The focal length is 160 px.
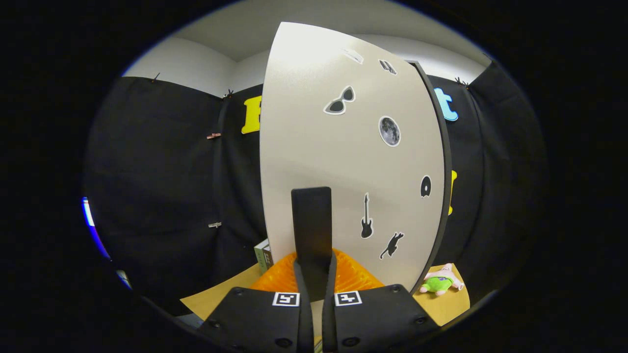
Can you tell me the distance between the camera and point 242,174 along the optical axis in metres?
0.94

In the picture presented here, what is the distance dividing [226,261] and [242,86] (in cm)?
167.3

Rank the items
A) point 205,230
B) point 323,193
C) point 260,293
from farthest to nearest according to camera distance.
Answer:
point 205,230 → point 323,193 → point 260,293

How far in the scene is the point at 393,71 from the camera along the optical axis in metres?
0.13

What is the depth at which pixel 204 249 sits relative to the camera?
75.0 cm

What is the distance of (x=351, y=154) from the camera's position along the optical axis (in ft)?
0.45

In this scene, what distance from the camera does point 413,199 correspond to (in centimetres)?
14.2

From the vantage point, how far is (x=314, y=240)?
0.12 meters

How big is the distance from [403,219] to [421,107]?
0.466 ft

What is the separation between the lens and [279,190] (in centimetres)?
12.9

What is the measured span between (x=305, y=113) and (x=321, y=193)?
0.08m

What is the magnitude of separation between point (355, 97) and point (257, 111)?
978 mm

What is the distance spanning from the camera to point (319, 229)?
118 mm

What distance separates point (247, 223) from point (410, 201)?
39.91 inches

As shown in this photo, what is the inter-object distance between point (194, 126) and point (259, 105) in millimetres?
507

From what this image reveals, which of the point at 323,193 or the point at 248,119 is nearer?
the point at 323,193

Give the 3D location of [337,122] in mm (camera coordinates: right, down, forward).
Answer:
(17, -61, 132)

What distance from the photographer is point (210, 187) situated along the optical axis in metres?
0.90

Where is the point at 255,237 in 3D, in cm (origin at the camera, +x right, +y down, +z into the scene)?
(-40.6, 40.2, 93.2)

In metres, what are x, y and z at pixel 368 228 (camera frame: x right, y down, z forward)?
(0.048, 0.050, 0.143)

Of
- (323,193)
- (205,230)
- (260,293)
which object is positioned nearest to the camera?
(260,293)

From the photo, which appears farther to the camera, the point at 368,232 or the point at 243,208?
the point at 243,208

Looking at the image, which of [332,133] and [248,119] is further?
[248,119]
